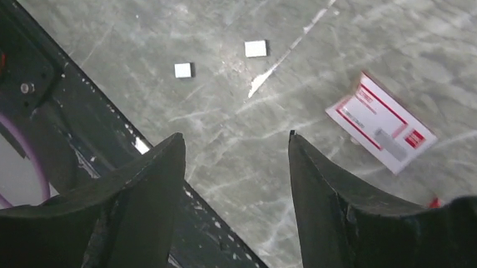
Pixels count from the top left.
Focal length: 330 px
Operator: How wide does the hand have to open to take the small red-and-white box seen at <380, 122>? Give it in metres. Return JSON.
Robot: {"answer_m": 0.038}
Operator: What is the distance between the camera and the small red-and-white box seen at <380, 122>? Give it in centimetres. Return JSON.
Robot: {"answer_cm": 23.0}
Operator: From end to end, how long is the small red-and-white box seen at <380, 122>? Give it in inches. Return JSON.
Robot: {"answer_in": 2.5}
